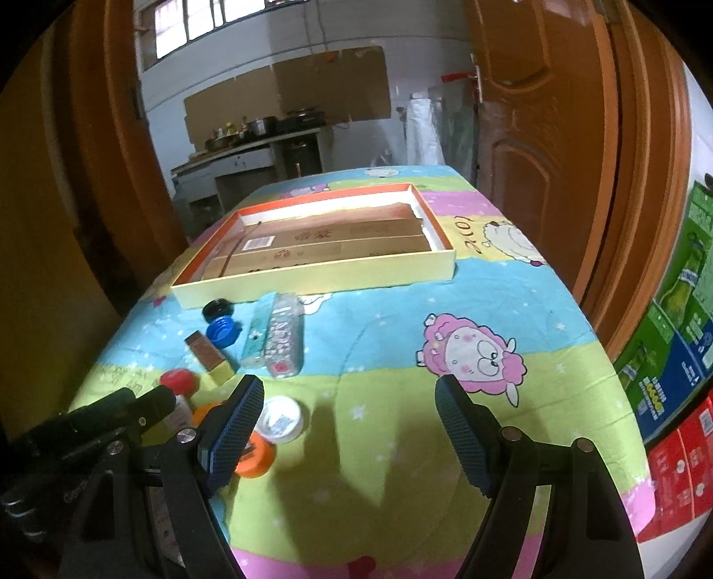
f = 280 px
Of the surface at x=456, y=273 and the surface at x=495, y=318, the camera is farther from the surface at x=456, y=273.
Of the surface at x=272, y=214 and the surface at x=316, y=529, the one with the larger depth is the surface at x=272, y=214.
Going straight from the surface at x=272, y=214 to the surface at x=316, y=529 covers 442mm.
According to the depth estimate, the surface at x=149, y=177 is 324mm from the camera.
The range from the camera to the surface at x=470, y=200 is 418mm.
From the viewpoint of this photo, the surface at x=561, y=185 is 474mm away.
